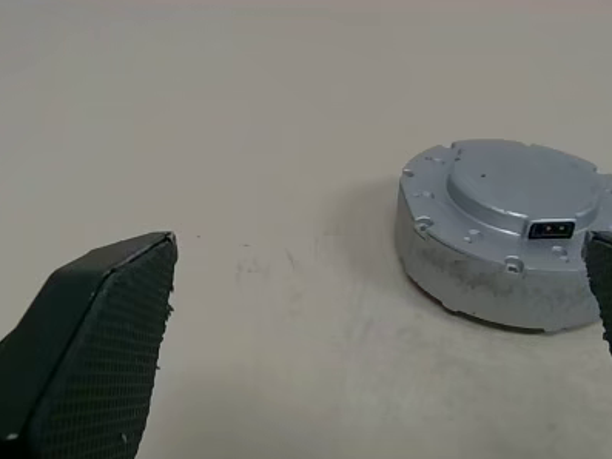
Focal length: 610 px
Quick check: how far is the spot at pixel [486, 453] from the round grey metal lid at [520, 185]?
That's roughly 8.8 cm.

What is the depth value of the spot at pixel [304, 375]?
It's roughly 18.4 cm from the lens.

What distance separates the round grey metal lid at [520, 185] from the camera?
Around 20.1 cm.

